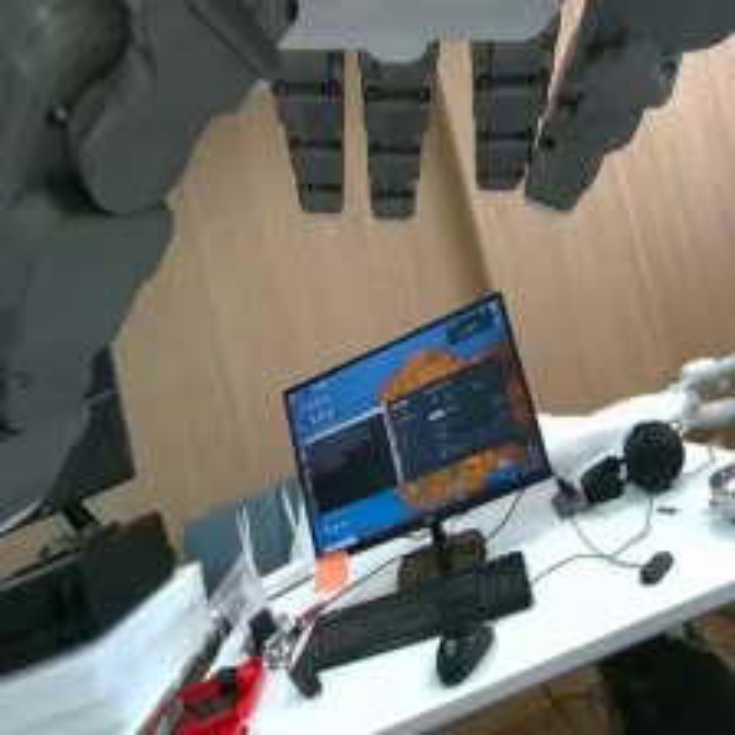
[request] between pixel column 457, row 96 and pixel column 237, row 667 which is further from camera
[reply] pixel column 457, row 96
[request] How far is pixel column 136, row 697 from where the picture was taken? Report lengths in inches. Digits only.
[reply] 37.2
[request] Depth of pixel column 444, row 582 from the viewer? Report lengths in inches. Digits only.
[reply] 35.1
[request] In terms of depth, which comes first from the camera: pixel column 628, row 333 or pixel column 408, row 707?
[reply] pixel column 408, row 707
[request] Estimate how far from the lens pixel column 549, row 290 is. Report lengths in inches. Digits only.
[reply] 99.5
